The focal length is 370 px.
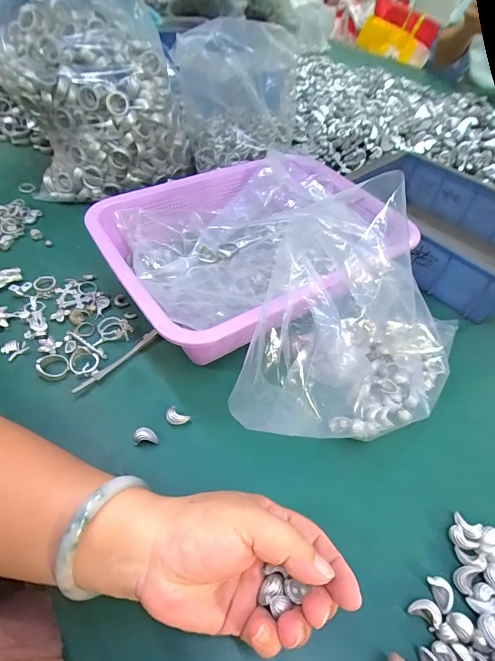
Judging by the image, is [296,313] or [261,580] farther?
[296,313]

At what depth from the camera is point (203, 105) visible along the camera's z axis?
1.703ft

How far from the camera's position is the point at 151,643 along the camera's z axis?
0.227 meters

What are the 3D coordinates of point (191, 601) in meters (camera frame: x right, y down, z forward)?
(-0.030, 0.145, 0.200)

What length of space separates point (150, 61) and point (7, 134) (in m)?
0.280

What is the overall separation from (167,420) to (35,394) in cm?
12.0

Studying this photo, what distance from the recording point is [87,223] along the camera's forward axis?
1.192 feet

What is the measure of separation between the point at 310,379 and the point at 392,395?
0.290ft

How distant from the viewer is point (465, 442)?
32.9 centimetres

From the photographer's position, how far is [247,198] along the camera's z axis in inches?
17.76

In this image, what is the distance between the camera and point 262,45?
48.8cm

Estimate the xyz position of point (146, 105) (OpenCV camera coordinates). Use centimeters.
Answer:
(-12.5, -27.8, 46.0)

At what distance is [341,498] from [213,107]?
1.723 feet

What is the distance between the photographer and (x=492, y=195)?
0.493 m

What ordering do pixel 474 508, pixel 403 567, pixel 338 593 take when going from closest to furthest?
1. pixel 338 593
2. pixel 403 567
3. pixel 474 508

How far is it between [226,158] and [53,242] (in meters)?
0.255

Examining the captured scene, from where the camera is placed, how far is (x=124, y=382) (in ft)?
1.131

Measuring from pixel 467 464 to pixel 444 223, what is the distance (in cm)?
37.4

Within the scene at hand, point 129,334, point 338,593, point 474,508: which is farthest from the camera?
point 129,334

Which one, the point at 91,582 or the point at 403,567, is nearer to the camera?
the point at 91,582

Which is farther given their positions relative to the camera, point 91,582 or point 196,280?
point 196,280

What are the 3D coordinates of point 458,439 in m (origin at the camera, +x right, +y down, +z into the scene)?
(0.187, 0.097, 0.329)

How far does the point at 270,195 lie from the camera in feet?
1.452
